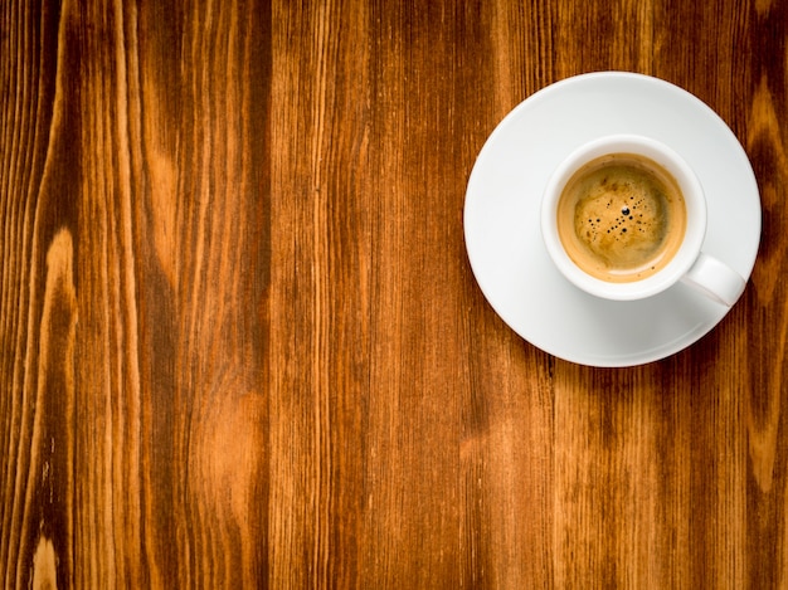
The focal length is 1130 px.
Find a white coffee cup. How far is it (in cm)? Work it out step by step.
Position in the image: (682, 253)
Opposite edges: (557, 167), (738, 298)
Size in pixels = √((738 − 557)² + (298 − 167)²) = 223 px
Physical size ≈ 8.8 cm
Depth = focal length × physical size ÷ size in pixels = 1130 × 8.8 ÷ 223 = 44.6 cm
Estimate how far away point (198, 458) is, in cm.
50.0
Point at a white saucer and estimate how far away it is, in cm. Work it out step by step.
Position in the image: (520, 208)
Opposite edges: (530, 341), (676, 87)
Size in pixels = √((676 − 530)² + (341 − 87)²) = 293 px
Physical size ≈ 12.1 cm
Depth = focal length × physical size ÷ size in pixels = 1130 × 12.1 ÷ 293 = 46.7 cm
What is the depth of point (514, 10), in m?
0.489
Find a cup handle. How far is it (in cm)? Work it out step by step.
Position in the image: (715, 279)
Opposite edges: (690, 268), (740, 295)
Size in pixels = √((740 − 690)² + (295 − 268)²) = 57 px
Physical size ≈ 2.2 cm
Depth = focal length × physical size ÷ size in pixels = 1130 × 2.2 ÷ 57 = 43.6 cm
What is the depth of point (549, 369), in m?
0.491
